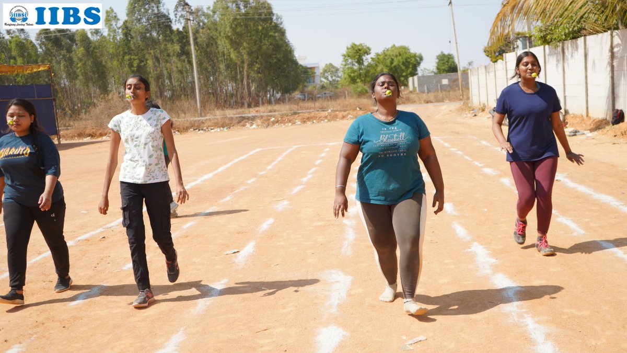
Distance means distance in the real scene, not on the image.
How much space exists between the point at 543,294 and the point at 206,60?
63486 mm

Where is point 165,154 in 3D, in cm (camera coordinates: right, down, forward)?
(-222, -34, 931)

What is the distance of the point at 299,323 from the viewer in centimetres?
462

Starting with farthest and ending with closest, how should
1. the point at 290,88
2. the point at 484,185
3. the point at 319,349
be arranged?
1. the point at 290,88
2. the point at 484,185
3. the point at 319,349

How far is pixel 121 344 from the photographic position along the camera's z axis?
4410 mm

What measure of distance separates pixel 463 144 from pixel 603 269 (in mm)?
11972

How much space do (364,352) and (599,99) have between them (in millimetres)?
15964

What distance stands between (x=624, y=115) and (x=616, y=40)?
1.97 meters

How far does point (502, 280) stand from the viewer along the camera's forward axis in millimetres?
5383

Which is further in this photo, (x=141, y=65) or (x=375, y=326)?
(x=141, y=65)

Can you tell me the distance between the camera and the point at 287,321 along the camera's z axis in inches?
185

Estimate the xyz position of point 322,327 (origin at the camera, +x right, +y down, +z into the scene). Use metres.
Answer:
(0.06, 1.10, 4.50)

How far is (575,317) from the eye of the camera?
173 inches

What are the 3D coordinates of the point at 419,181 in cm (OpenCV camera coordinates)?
(79, 4, 465)

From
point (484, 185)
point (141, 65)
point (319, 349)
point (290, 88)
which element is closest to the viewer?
point (319, 349)

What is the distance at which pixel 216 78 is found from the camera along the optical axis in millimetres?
67500

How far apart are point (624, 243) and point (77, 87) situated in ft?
215

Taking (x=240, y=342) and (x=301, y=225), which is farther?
(x=301, y=225)

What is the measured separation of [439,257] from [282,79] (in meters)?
64.2

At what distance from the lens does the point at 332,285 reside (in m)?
5.54

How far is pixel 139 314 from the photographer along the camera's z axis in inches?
202

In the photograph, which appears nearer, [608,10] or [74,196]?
[74,196]

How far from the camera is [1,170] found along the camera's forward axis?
18.2 ft
